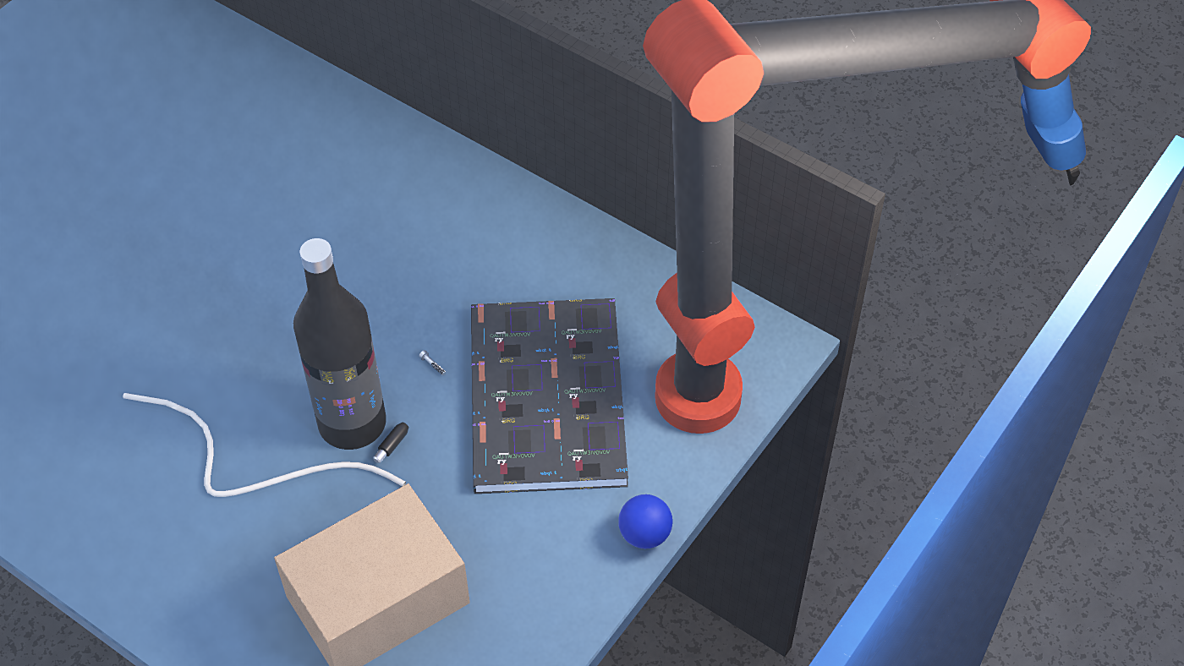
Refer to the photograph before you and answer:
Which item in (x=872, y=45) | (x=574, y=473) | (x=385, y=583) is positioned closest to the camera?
(x=872, y=45)

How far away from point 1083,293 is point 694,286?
43.3 centimetres

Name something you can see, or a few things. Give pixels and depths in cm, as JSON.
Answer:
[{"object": "bolt", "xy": [433, 363], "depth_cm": 192.8}, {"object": "box", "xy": [374, 579], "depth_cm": 168.0}]

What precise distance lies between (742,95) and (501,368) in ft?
1.839

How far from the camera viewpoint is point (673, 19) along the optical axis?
1.447 meters

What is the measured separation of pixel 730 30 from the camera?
4.738 ft

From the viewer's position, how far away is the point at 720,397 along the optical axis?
6.126ft

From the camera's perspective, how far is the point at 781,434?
7.137ft

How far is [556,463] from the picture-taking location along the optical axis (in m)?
1.838

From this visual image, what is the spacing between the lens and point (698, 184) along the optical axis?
1.562 m

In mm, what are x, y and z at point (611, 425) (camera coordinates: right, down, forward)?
(22, 101, 1866)

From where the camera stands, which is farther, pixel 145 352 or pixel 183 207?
pixel 183 207

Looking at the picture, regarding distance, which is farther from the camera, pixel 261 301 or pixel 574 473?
pixel 261 301

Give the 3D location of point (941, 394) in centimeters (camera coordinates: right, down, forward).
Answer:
(59.4, 10.4, 290.2)

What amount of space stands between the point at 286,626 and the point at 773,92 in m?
1.874

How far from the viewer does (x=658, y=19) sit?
1454 mm

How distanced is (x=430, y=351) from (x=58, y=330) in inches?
16.95

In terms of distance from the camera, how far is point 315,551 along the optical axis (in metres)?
1.698
